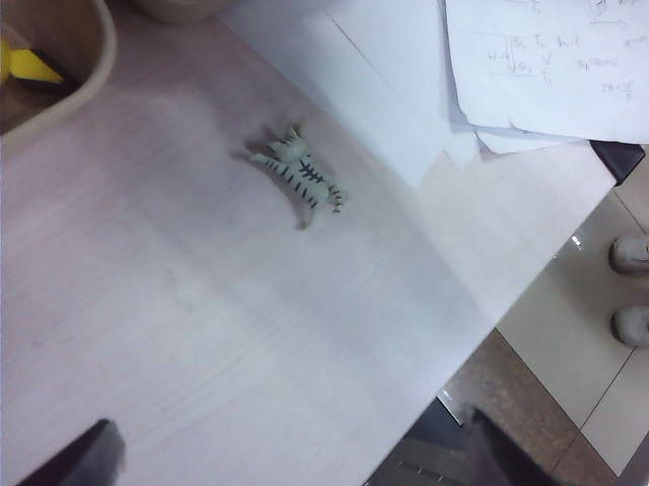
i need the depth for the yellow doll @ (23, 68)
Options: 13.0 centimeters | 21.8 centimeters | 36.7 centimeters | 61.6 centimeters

21.8 centimeters

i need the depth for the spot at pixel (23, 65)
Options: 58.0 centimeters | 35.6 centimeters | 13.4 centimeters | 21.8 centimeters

21.8 centimeters

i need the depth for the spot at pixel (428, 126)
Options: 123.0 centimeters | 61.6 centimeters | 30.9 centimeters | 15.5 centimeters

30.9 centimeters

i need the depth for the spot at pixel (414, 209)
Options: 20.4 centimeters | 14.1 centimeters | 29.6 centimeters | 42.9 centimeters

29.6 centimeters

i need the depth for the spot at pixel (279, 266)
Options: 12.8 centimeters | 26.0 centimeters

26.0 centimeters

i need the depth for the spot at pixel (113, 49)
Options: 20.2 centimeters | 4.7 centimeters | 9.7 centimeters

20.2 centimeters

